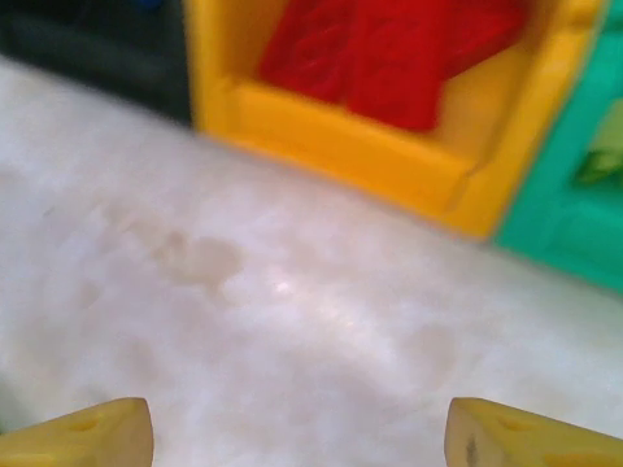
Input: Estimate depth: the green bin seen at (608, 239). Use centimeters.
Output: Measured from the camera, the green bin seen at (608, 239) is 15.8 cm away.
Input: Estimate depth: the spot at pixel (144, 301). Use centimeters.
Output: Measured from the camera, the spot at pixel (144, 301) is 23.4 cm away.
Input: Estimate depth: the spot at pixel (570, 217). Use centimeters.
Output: Measured from the camera, the spot at pixel (570, 217) is 15.8 cm away.
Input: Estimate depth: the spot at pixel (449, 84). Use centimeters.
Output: Measured from the camera, the spot at pixel (449, 84) is 21.9 cm away.
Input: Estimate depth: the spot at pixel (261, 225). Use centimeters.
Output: Measured from the camera, the spot at pixel (261, 225) is 22.9 cm away.
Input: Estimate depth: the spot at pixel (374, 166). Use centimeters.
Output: Measured from the camera, the spot at pixel (374, 166) is 18.1 cm away.
